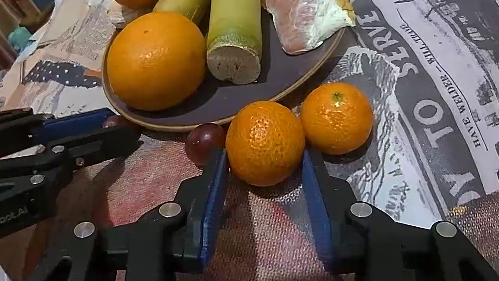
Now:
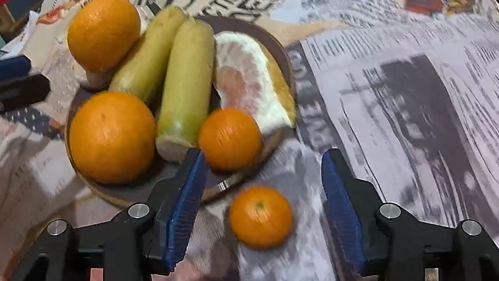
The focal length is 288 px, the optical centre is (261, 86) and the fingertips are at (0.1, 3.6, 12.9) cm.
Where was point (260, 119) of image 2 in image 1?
[319, 21]
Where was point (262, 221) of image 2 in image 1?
[341, 111]
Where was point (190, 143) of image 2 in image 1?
[247, 47]
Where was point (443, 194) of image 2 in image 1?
out of view
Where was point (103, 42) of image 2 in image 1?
out of view
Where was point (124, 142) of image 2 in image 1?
[170, 56]
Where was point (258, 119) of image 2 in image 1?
[317, 21]
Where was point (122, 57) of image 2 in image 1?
out of view
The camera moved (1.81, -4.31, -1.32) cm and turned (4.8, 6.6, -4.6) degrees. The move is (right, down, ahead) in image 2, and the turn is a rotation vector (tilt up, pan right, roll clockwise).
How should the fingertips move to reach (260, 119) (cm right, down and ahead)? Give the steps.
In image 1: (319, 21)
Lens distortion: small
Without the rotation = (319, 21) rotated by (-4.8, -6.6, 4.6) degrees = (288, 50)
Parallax in y = 50 - 119 = -69 px
Pixels from centre = 50 - 86 = -36 px
Depth = (focal length * move down - pixels from centre * move ahead) / parallax = (288 * (-4.31) - (-36) * (-1.32)) / (-69) = (-1241.28 - 47.52) / (-69) = -1288.8 / (-69) = 18.7 cm
Right of the camera = (x - centre x) * depth / focal length = (260 - 261) * 18.7 / 288 = -0.1 cm
Down from the camera = (y - centre y) * depth / focal length = (119 - 86) * 18.7 / 288 = 2.1 cm
Offset = (right, down, depth) - fingertips = (-0.1, 2.1, 18.7) - (0.1, 3.6, 12.9) = (-0.2, -1.5, 5.8) cm
Is that point where the fingertips would close? no
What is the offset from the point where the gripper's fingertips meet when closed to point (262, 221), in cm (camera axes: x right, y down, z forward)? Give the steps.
In image 1: (341, 111)
Lens distortion: too large to triangulate
Estimated depth ≈ 13.1 cm
Right of the camera ≈ 0.0 cm
Down from the camera ≈ 6.6 cm
Offset = (right, down, depth) - fingertips = (0.0, 6.6, 13.1) - (0.1, 3.6, 12.9) = (-0.1, 3.0, 0.2) cm
Is that point where the fingertips would close? no
